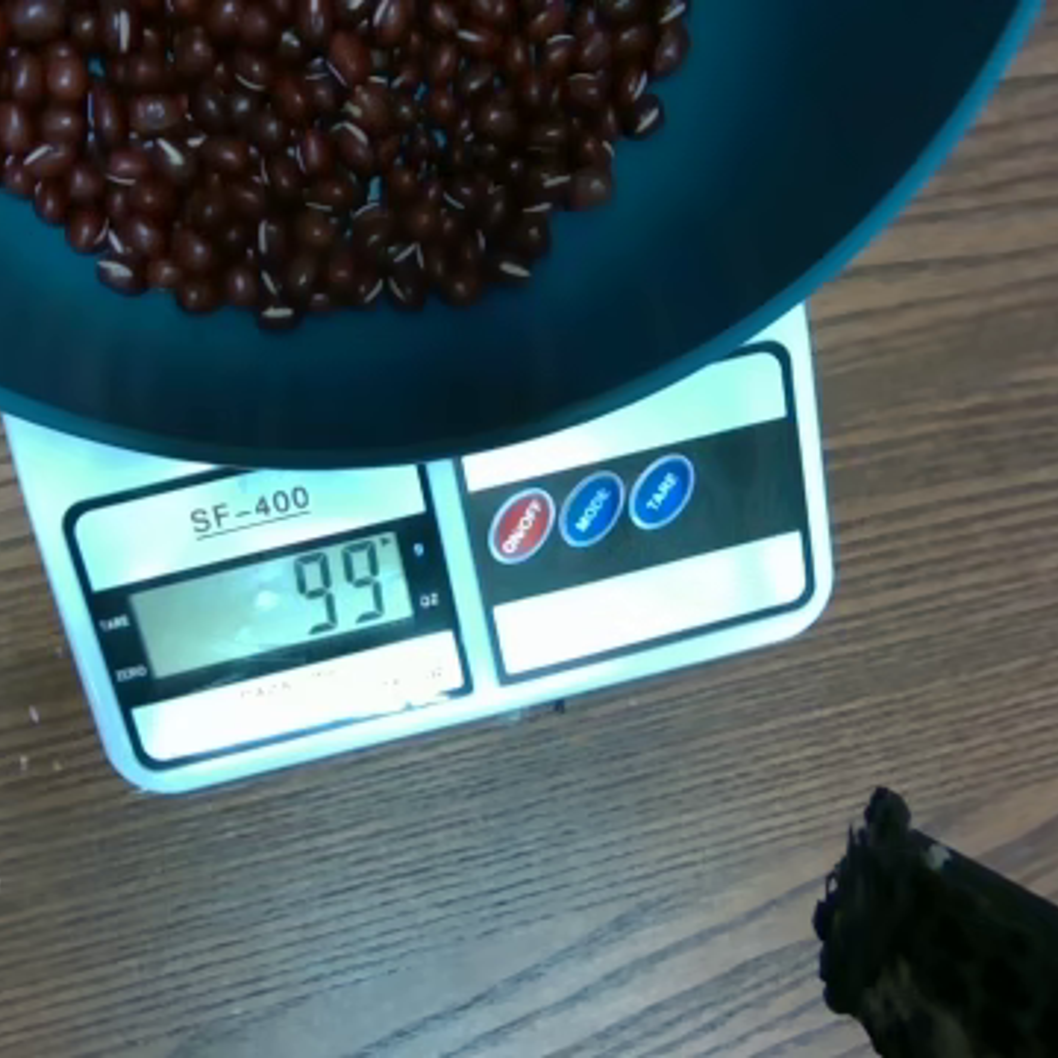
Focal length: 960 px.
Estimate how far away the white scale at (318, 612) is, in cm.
19.0
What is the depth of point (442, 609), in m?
0.19
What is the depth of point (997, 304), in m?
0.21
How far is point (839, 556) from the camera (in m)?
0.21
